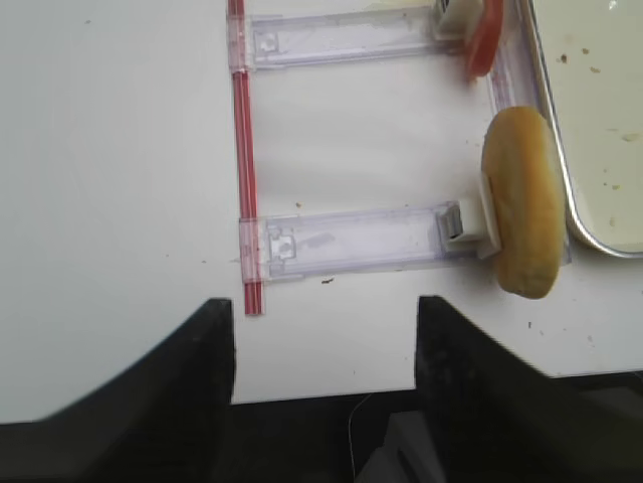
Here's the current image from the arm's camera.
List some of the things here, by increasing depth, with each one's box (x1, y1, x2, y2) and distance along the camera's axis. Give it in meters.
red plastic object: [466, 0, 504, 78], 0.277 m
red strip: [228, 0, 263, 315], 0.292 m
clear plastic strip: [240, 203, 476, 283], 0.297 m
metal tray: [520, 0, 643, 259], 0.318 m
clear plastic strip: [229, 7, 463, 70], 0.327 m

